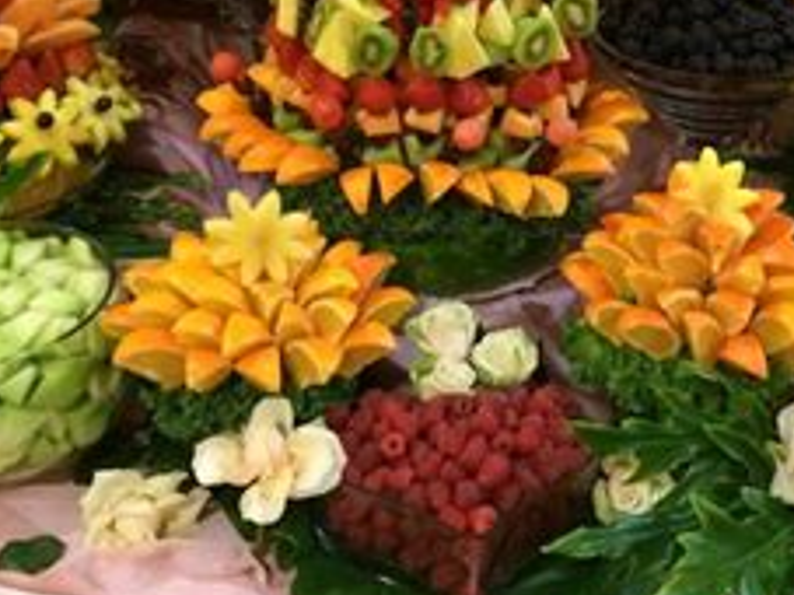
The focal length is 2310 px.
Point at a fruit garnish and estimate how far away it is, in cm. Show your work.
Location: (257, 306)
Edges: (103, 320), (410, 295)
Size in the image = sqrt((410 - 103)^2 + (320 - 295)^2) = 308 px
Physical size: about 27.6 cm
Depth = focal length * physical size / size in the image = 2310 * 27.6 / 308 = 207.0 cm
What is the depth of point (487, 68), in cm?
225.3
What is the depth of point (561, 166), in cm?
231.4
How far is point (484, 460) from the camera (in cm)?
195.0
